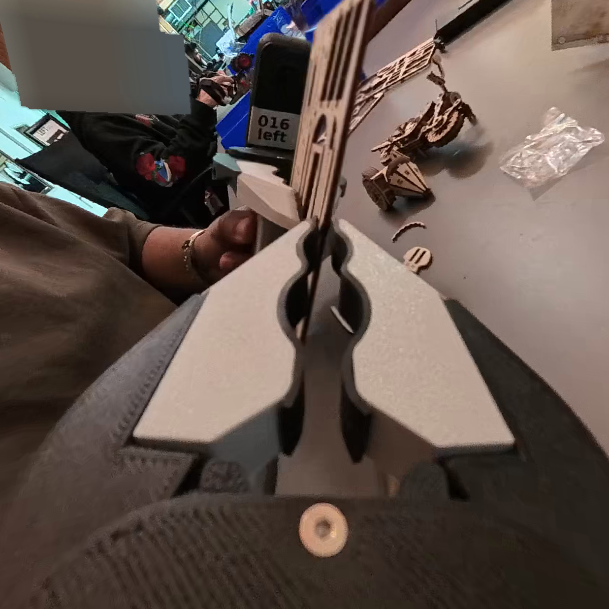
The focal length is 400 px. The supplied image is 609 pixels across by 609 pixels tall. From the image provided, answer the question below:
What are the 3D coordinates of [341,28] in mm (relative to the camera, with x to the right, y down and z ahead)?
(15, -107, 140)

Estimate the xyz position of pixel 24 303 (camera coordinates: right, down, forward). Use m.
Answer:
(-0.195, -0.004, 0.293)

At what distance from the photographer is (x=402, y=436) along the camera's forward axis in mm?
69

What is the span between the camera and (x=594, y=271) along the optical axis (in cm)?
20.3

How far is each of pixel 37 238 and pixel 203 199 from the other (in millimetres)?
992

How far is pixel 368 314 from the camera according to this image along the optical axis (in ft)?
0.298

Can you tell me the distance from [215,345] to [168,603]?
0.140 feet

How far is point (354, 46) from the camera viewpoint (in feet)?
0.413

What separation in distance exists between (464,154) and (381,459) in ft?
1.105

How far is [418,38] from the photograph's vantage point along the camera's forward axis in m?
0.589

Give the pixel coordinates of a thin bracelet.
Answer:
(189,248)

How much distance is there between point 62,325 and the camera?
1.000 feet

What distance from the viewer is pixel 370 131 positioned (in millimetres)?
508

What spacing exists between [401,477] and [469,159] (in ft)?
1.064

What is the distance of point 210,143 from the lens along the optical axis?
4.282ft
